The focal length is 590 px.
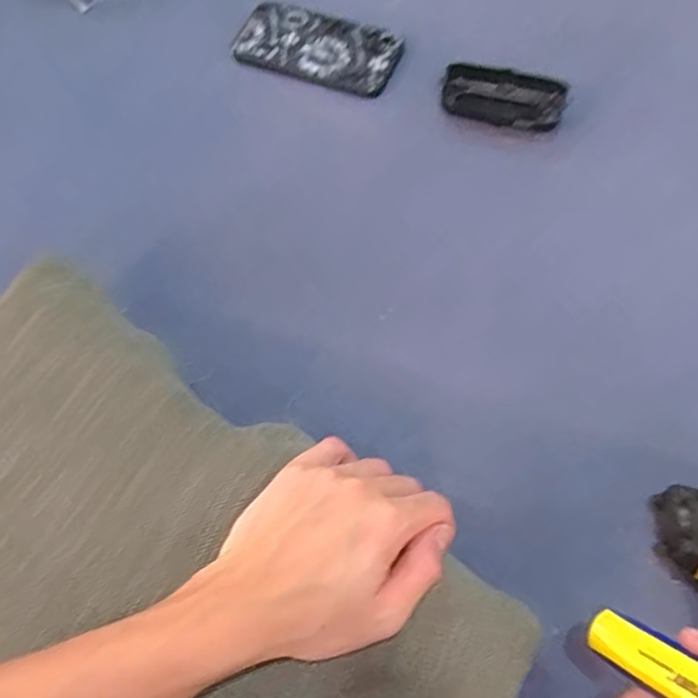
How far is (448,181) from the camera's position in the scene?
0.51 metres

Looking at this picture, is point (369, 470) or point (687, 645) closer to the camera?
point (687, 645)

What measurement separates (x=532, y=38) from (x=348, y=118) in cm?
20.8

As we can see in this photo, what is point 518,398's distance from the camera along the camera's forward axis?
1.421 feet

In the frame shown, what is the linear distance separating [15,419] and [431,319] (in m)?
0.30

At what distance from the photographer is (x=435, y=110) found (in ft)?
1.82

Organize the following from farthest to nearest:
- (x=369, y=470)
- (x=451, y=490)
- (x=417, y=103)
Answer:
(x=417, y=103) → (x=451, y=490) → (x=369, y=470)

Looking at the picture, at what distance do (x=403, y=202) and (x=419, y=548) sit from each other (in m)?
0.28

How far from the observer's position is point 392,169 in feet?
1.67

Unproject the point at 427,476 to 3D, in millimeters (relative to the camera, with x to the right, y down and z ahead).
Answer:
(55, 89, 412)

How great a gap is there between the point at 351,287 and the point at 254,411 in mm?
123

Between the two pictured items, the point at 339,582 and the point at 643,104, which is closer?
the point at 339,582

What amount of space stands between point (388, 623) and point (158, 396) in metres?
0.20

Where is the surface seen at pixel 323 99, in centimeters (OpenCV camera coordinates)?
(-2.3, -23.3, 55.4)

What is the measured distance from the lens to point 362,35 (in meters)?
0.59

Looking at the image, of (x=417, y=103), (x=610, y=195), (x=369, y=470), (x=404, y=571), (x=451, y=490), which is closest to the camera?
(x=404, y=571)

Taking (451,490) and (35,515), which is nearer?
(35,515)

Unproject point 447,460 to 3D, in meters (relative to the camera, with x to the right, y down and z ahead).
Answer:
(0.069, 0.078, 0.417)

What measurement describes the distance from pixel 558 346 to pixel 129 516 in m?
0.32

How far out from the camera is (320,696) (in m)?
0.32

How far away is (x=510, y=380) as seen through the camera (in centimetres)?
43.9

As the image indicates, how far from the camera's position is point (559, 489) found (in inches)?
16.24

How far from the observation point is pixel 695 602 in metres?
0.38
